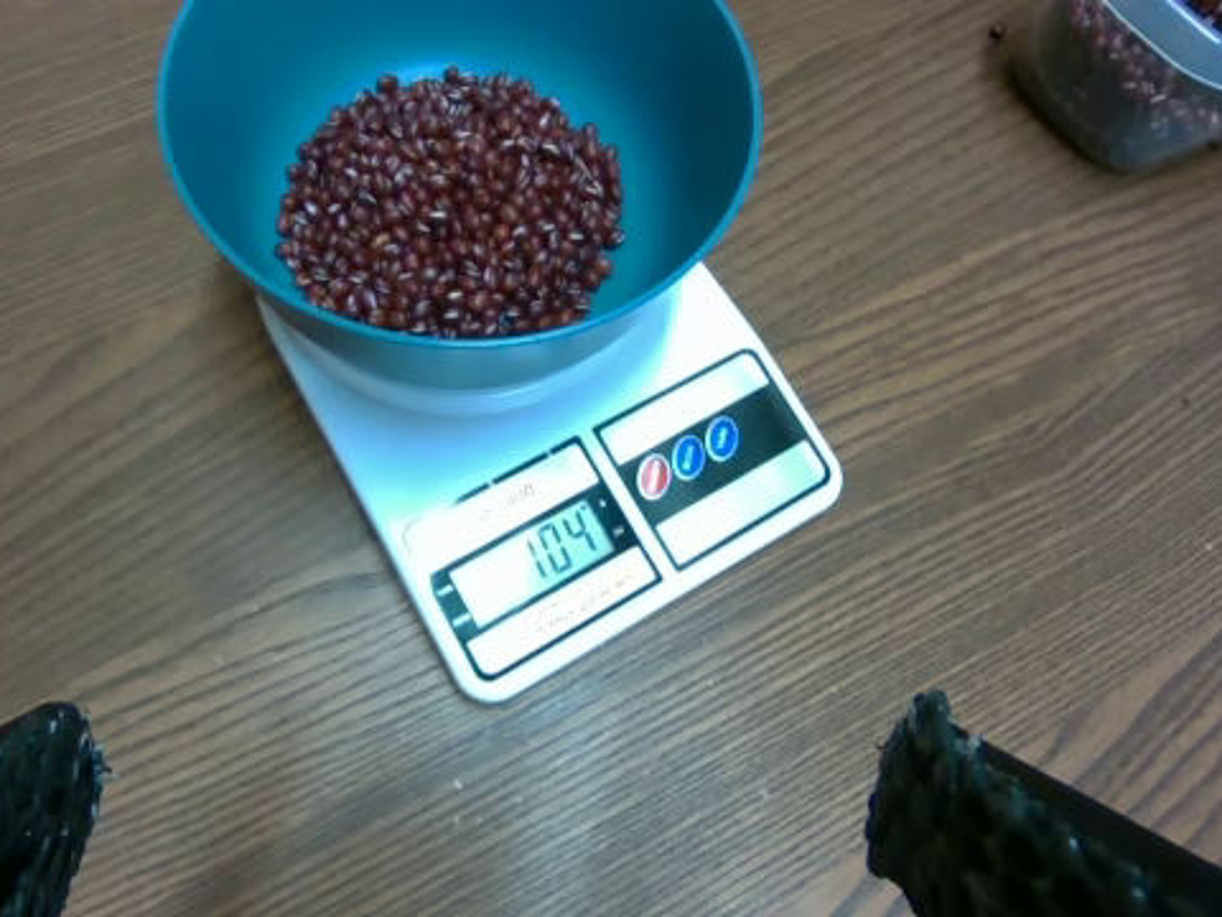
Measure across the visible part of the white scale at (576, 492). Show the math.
Physical size ≈ 15.0 cm
Edge pixels: (367, 514), (737, 310)
Size in the image = sqrt((737 - 367)^2 + (514 - 310)^2) = 423 px
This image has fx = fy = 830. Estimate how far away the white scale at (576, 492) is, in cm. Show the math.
Depth = focal length * physical size / size in the image = 830 * 15.0 / 423 = 29.4 cm
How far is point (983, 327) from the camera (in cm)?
33.0
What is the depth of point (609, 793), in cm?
25.9
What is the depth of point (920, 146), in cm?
36.1
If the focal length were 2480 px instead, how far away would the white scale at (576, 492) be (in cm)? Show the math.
Depth = focal length * physical size / size in the image = 2480 * 15.0 / 423 = 87.9 cm
